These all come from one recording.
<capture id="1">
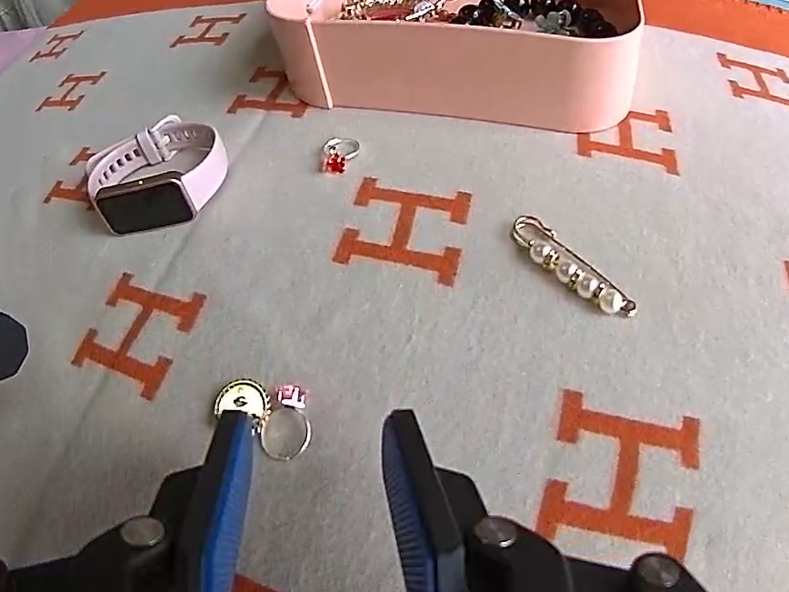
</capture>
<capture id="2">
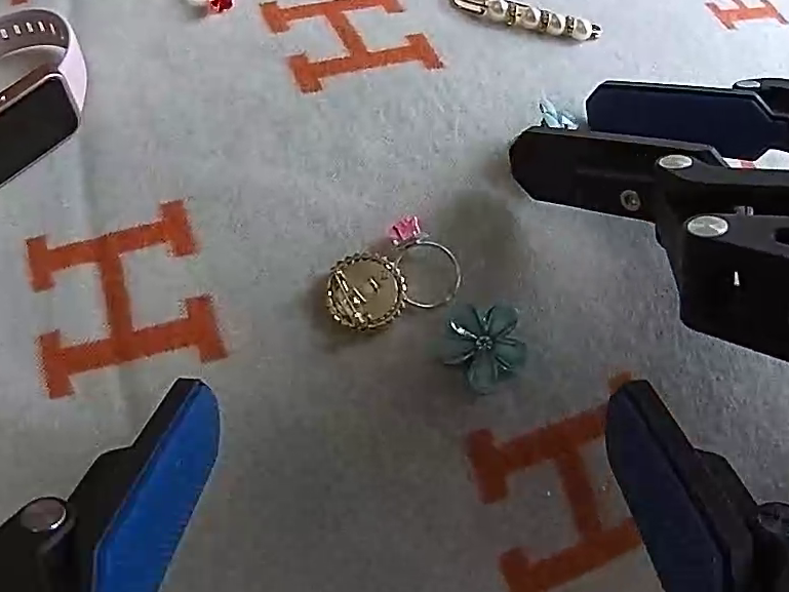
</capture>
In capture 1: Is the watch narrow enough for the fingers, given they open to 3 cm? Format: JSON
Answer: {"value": false}
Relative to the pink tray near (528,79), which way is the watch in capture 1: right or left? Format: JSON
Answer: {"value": "left"}
